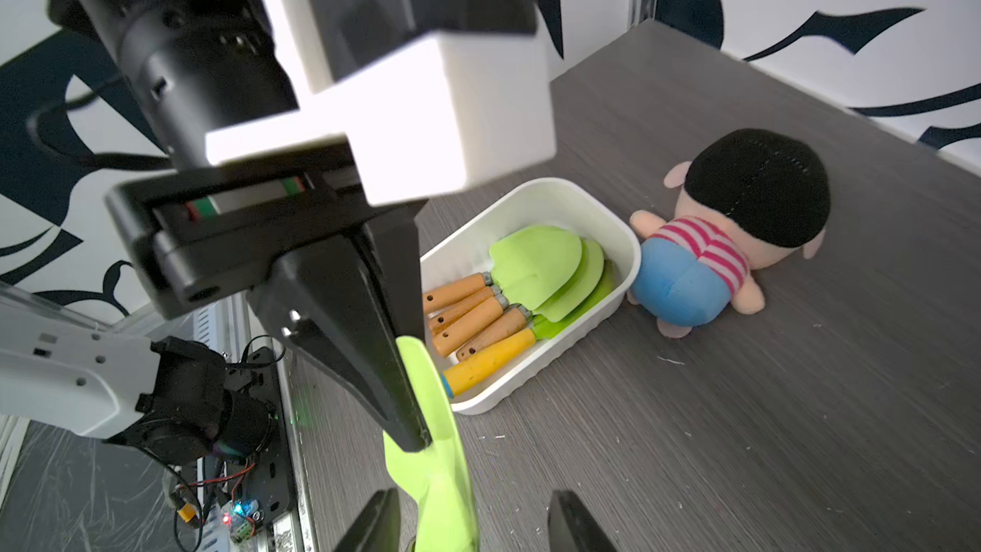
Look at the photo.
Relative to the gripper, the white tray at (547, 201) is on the right.
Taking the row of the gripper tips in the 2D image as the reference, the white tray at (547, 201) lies above it.
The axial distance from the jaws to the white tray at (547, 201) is 34.9 cm.
